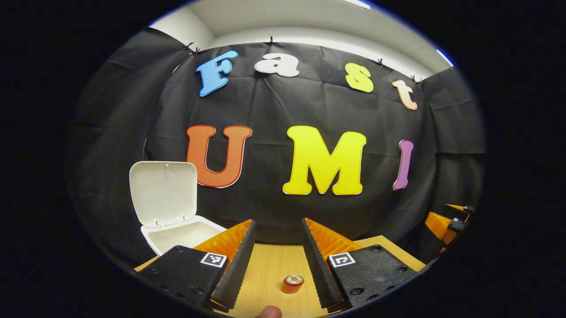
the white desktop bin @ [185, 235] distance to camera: 27.9 cm
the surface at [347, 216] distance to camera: 52.7 cm
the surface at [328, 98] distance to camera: 55.2 cm
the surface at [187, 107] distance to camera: 52.7 cm
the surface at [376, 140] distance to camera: 53.8 cm
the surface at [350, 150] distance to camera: 52.7 cm
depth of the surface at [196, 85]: 53.5 cm
